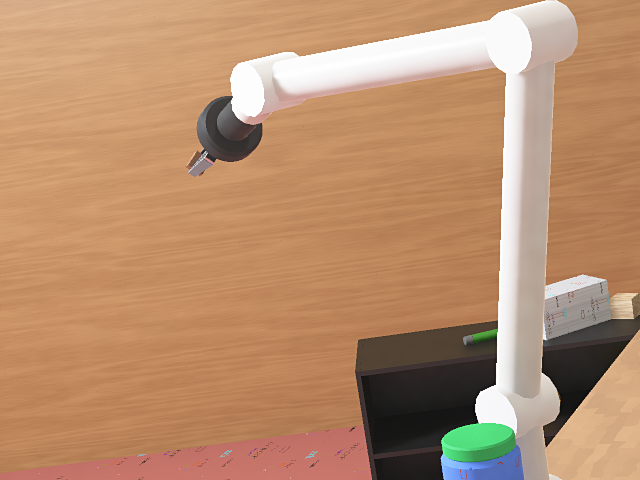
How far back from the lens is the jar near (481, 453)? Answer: About 161 cm from the camera.
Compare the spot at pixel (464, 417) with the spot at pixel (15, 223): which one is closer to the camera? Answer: It looks like the spot at pixel (464, 417) is nearer.
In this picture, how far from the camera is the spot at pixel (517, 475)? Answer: It's roughly 162 cm from the lens.
